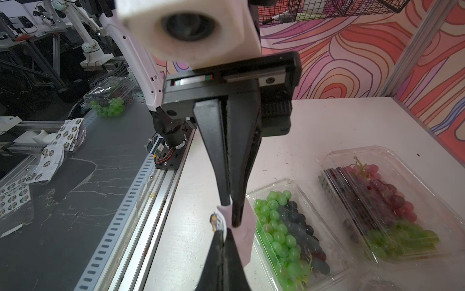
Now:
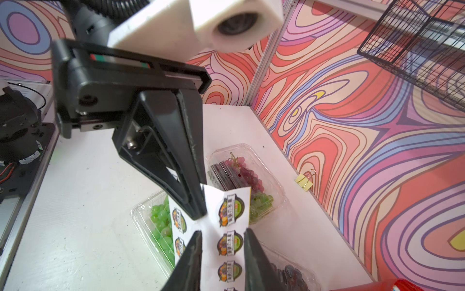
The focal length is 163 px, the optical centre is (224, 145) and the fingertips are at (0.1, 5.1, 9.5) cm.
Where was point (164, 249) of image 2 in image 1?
[265, 245]
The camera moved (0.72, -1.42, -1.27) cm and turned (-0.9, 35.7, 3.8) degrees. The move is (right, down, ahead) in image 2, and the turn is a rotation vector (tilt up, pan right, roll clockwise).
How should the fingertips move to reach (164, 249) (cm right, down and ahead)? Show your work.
Match in image 1: (265, 245)
Lens distortion: small
Without the rotation = (265, 245) rotated by (0.9, -35.7, -3.8) degrees = (167, 245)
Parallax in y = 245 - 249 = -4 px, too small to triangulate
Depth by eye ≈ 28.4 cm
Right of the camera ≈ -10.4 cm
Down from the camera ≈ 17.0 cm
From the fingertips = (right, down, depth) - fingertips = (-10.4, 17.0, 28.4) - (0.1, 5.1, 9.5) = (-10.5, 11.9, 18.9) cm
If I closed now, would that point be between the fingertips? no
